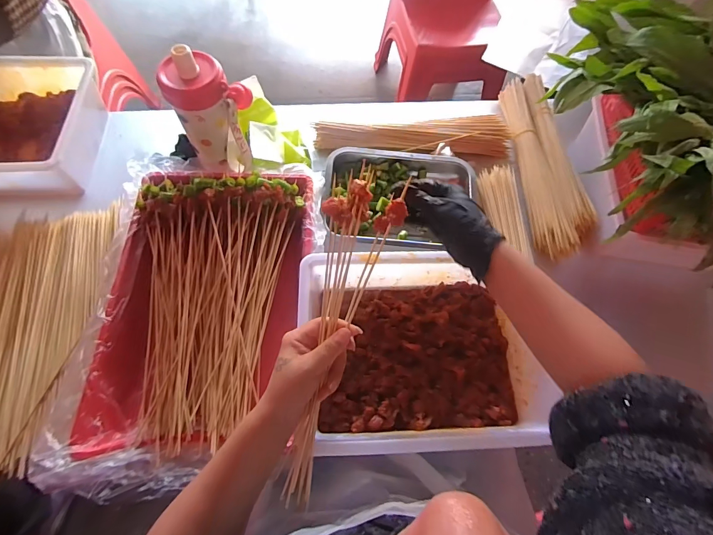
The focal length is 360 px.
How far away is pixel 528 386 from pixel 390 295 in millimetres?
220

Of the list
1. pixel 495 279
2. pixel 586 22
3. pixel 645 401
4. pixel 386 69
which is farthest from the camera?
pixel 386 69

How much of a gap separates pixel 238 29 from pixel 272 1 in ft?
1.272

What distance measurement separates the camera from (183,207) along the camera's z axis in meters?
0.493

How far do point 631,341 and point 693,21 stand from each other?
1.563 feet

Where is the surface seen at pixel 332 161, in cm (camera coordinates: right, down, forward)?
(-4.2, -18.2, 62.2)

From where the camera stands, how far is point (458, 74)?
122.4cm

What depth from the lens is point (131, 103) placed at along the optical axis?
3.705ft

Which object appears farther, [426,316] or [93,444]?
[426,316]

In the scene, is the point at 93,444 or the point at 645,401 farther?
the point at 93,444

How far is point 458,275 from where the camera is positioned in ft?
1.760

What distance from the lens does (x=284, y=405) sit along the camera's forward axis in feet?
1.185

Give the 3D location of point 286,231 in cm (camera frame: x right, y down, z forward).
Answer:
(-10.4, -5.4, 53.7)

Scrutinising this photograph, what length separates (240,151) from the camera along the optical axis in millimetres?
546

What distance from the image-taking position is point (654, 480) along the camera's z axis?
248 mm

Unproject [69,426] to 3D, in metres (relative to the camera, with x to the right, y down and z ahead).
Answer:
(-0.327, 0.181, 0.411)

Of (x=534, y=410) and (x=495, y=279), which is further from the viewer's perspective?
(x=534, y=410)

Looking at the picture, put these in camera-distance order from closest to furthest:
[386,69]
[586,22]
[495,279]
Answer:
1. [495,279]
2. [586,22]
3. [386,69]

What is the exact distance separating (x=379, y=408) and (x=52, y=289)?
1.640 feet

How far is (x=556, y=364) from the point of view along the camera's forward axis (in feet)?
1.209

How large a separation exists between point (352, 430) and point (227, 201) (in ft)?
1.127

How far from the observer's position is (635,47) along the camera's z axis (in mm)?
513

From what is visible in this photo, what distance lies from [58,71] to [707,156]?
953 mm
